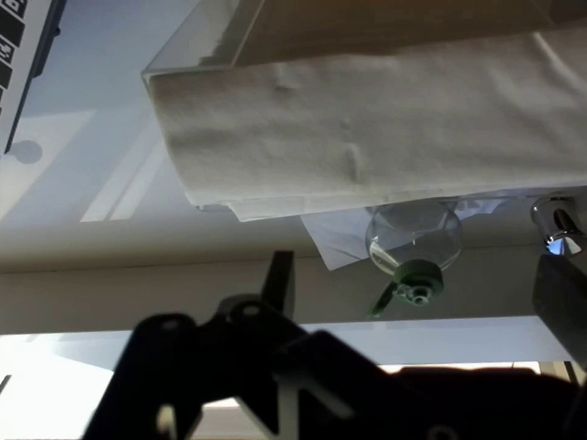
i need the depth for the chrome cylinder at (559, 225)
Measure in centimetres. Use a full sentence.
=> From the viewpoint of this photo, the chrome cylinder at (559, 225) is 44.6 cm away.
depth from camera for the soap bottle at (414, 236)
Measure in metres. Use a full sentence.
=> In this image, the depth of the soap bottle at (414, 236) is roughly 0.285 m.
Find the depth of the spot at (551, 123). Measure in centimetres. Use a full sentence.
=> Relative to the camera, the spot at (551, 123) sits at a depth of 21.6 cm.
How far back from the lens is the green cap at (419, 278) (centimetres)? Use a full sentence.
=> Along the camera's viewing axis, the green cap at (419, 278) is 26.2 cm out.
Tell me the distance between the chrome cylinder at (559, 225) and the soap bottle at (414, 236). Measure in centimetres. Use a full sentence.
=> The soap bottle at (414, 236) lies at a distance from the chrome cylinder at (559, 225) of about 25.5 cm.
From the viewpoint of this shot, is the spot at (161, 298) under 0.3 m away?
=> no
